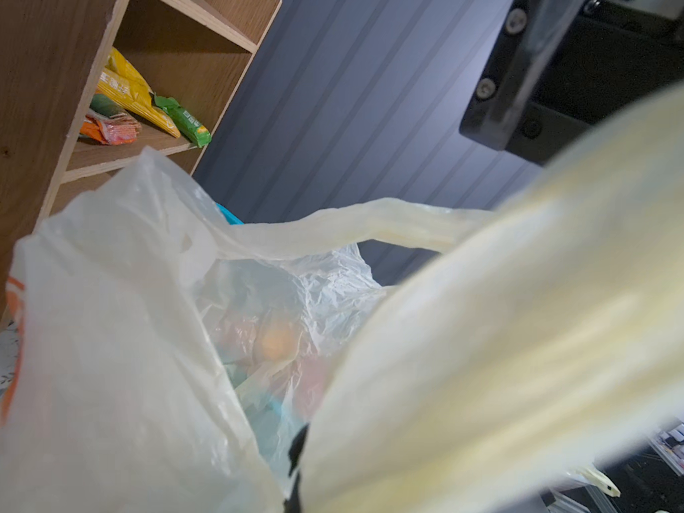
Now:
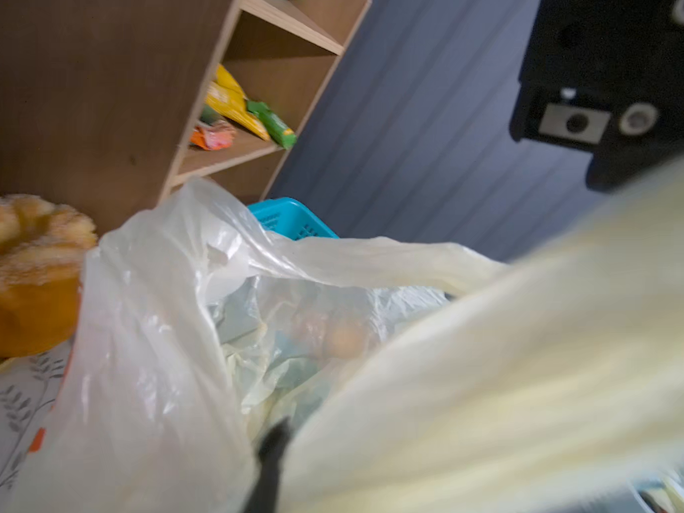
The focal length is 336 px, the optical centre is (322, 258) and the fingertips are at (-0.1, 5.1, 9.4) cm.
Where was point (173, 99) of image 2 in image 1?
[57, 79]
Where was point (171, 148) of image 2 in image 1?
[58, 138]
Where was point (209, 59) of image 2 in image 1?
[101, 35]
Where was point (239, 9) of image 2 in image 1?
out of view
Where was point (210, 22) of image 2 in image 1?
out of view
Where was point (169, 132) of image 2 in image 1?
[54, 118]
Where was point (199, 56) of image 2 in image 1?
[88, 32]
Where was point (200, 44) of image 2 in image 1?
[88, 20]
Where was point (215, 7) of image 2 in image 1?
out of view
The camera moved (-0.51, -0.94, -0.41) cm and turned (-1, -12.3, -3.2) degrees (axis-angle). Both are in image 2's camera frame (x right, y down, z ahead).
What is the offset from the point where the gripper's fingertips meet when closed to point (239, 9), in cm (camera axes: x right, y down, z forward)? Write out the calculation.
In image 1: out of view, so can't triangulate
Depth by eye ~ 23.6 cm
Right of the camera ~ -5.9 cm
Down from the camera ~ -16.4 cm
Offset = (right, down, depth) - fingertips = (-5.9, -16.4, 23.6) - (-0.1, 5.1, 9.4) = (-5.8, -21.5, 14.2) cm
Would closing now pinch that exact spot? no
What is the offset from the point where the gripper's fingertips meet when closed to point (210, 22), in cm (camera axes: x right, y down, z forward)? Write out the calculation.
In image 1: out of view, so can't triangulate
Depth by eye ~ 23.8 cm
Right of the camera ~ -8.0 cm
Down from the camera ~ -15.7 cm
Offset = (right, down, depth) - fingertips = (-8.0, -15.7, 23.8) - (-0.1, 5.1, 9.4) = (-7.9, -20.8, 14.4) cm
Would closing now pinch that exact spot? no
